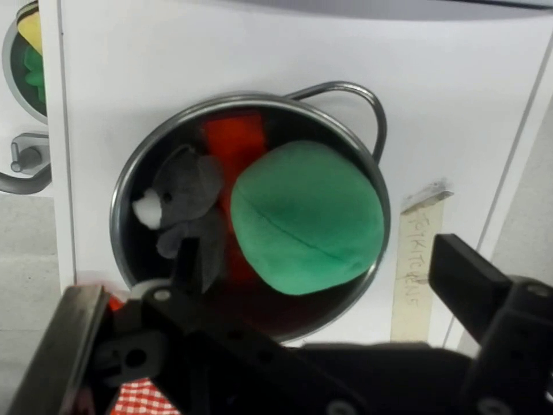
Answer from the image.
Can you tell whether the green plush toy @ (305, 206) is broader than 0.1m? True or false? False
Is the green plush toy @ (305, 206) farther from the camera than the pot @ (287, 316), or is it the other way around? The pot
distance the pot @ (287, 316) and the green plush toy @ (305, 206)
Answer in m. 0.074m
